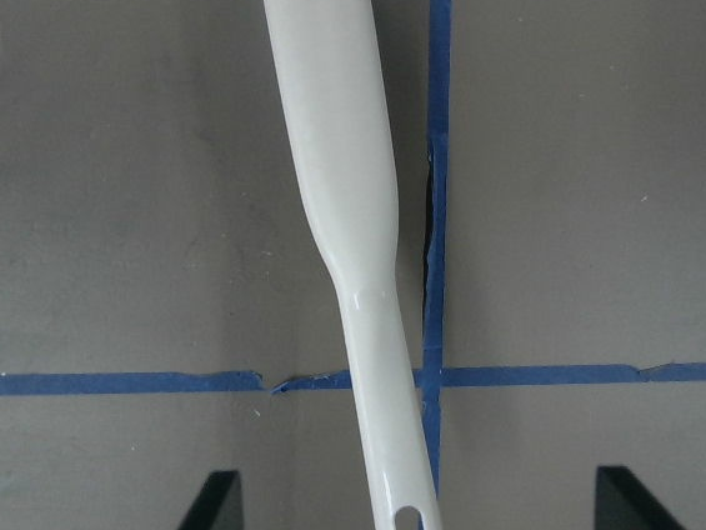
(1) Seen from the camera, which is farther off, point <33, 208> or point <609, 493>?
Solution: point <33, 208>
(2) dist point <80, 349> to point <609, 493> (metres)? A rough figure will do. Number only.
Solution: 0.23
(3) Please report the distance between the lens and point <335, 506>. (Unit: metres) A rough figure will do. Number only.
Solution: 0.29
